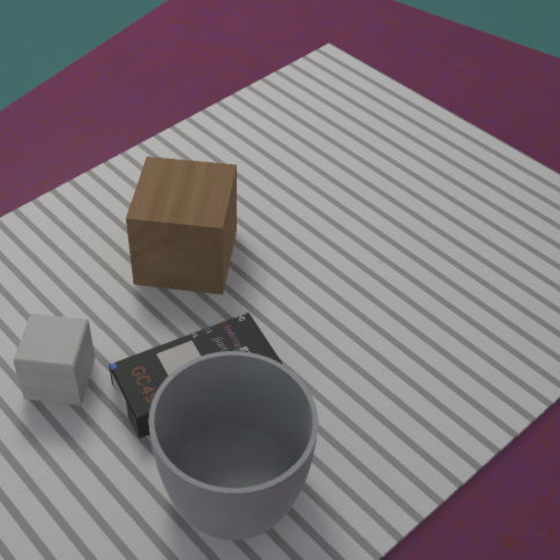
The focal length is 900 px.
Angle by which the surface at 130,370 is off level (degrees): 0
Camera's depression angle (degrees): 47
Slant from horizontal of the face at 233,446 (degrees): 0
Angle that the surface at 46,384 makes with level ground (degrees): 90
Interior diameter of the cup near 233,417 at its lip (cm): 6.8
